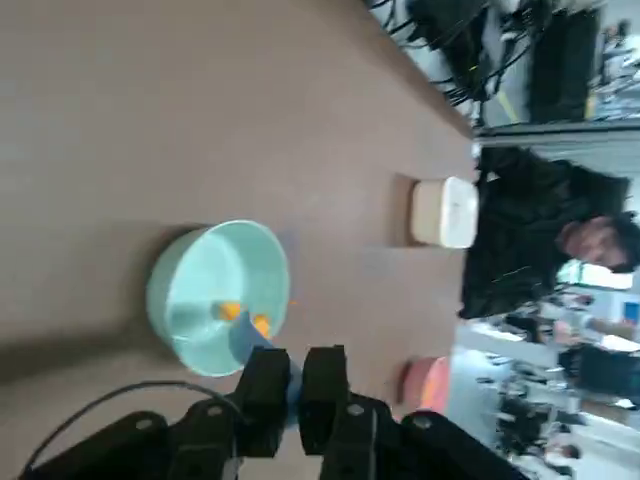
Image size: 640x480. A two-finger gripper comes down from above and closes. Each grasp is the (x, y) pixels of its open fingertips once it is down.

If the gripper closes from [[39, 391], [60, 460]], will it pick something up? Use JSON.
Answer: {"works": true}

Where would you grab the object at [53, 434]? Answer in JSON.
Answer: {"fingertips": [[93, 383], [96, 416]]}

